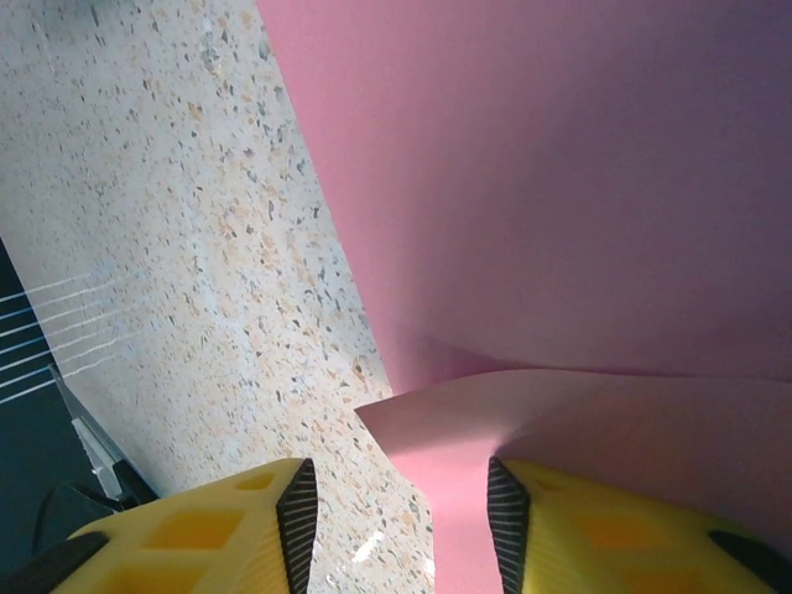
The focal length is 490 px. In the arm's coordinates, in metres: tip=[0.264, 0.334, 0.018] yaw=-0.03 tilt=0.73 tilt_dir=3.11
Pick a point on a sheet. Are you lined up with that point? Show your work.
Sheet: pixel (558, 186)
Going straight down, the gripper lands at: (419, 469)
Error right in the picture ≈ 0.018 m
Error up in the picture ≈ 0.058 m
Picture right, in the arm's axes = (cos(yaw), sin(yaw)) = (cos(-0.03), sin(-0.03)) = (1.000, -0.030)
Picture up, in the arm's axes = (-sin(yaw), cos(yaw)) = (0.030, 1.000)
Move = error right * picture right + error up * picture up = 0.018 * (1.000, -0.030) + 0.058 * (0.030, 1.000) = (0.020, 0.057) m
New position = tip + move = (0.264, 0.334) + (0.020, 0.057) = (0.284, 0.391) m
Length of the move = sqrt(0.020^2 + 0.057^2) = 0.060 m
Lined up (within 0.02 m)? 0.060 >= 0.02, so no
